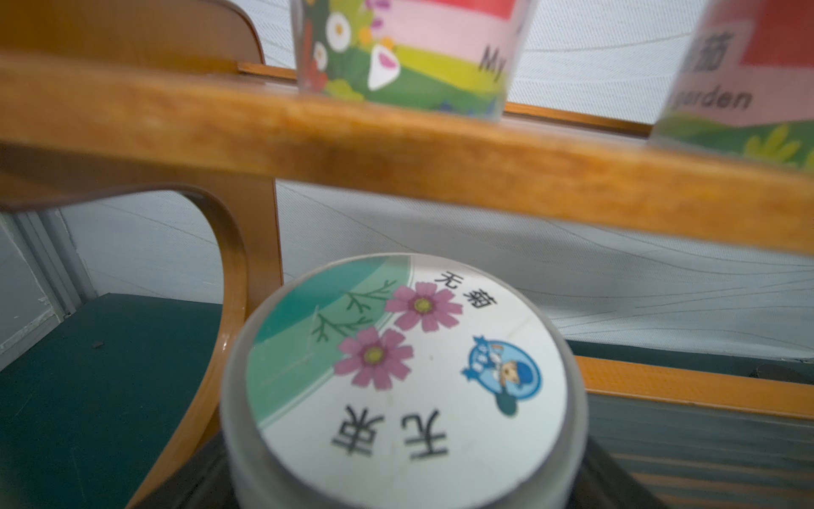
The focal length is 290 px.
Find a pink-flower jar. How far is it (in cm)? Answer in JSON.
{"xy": [427, 55], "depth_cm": 5.2}
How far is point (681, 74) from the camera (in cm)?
7.9
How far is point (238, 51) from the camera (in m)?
0.104
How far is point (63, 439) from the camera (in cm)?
24.8
